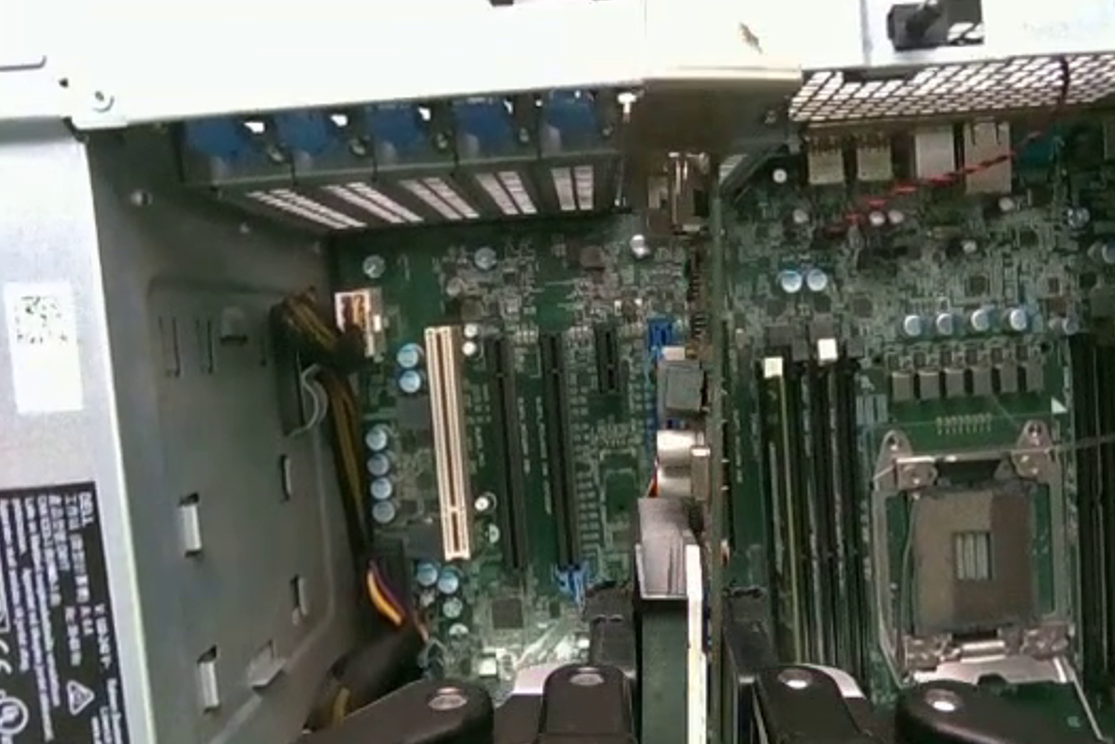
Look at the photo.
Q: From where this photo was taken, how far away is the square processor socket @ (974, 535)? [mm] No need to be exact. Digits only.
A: 328
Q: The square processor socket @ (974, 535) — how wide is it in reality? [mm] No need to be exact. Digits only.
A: 47
